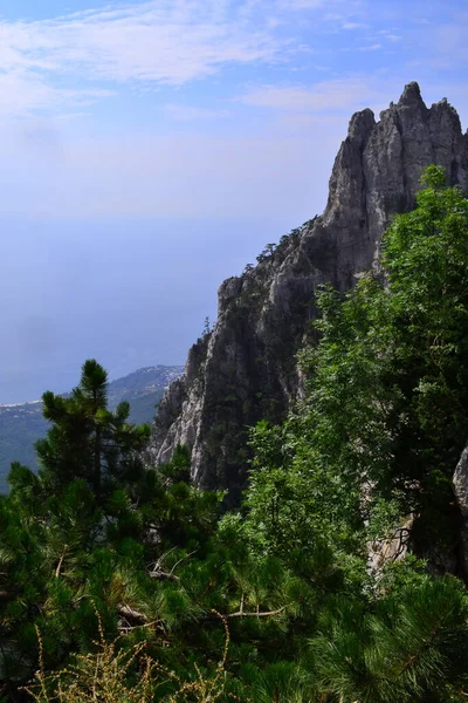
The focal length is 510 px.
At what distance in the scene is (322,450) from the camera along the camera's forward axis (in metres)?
12.4

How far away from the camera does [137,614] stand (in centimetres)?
480

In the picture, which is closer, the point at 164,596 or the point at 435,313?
the point at 164,596

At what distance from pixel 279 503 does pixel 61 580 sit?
6.42 m

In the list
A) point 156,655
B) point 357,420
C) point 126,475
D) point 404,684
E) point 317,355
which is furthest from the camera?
point 317,355

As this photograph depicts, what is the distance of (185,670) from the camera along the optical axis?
13.7 ft

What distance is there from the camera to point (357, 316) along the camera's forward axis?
14.5 meters

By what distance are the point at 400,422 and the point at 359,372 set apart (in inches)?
86.4

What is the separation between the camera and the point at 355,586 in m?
6.57

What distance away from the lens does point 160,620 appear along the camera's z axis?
4.62 m

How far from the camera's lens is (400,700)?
3.28m

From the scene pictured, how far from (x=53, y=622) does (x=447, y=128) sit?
87.9 metres

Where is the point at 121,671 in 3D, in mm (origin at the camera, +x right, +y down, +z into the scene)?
(-727, 2061, 3281)

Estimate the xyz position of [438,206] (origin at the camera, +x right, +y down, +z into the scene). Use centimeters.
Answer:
(556, -394, 1388)

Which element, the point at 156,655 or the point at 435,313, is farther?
the point at 435,313

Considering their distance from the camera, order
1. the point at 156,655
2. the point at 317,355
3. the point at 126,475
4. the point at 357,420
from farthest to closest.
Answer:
the point at 317,355 > the point at 357,420 > the point at 126,475 > the point at 156,655

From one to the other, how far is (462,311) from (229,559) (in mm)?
8974

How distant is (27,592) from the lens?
15.3ft

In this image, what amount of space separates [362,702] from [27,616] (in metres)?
3.05

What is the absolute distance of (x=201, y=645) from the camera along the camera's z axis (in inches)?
192

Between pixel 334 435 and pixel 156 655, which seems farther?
pixel 334 435

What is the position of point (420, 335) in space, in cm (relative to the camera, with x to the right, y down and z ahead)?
(483, -41, 1317)

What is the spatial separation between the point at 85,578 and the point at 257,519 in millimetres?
5895
